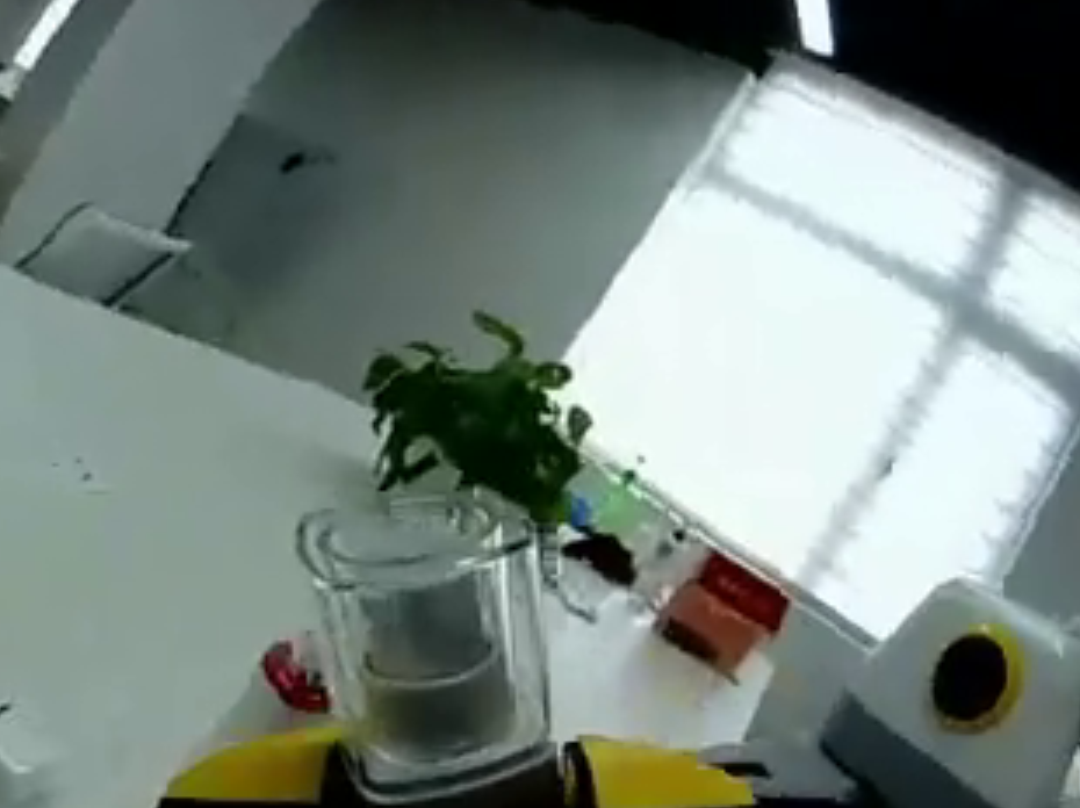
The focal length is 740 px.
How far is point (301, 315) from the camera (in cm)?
330.0
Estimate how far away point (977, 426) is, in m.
2.075
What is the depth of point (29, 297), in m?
0.964
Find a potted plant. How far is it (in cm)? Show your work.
Pixel: (496, 426)
Edge pixels: (364, 380), (581, 446)
Size in the image = √((581 − 364)² + (446 − 380)²) = 227 px
Actual size ≈ 35.9 cm
Distance from the camera = focal length × actual size ÷ size in the image = 740 × 35.9 ÷ 227 = 117.0 cm
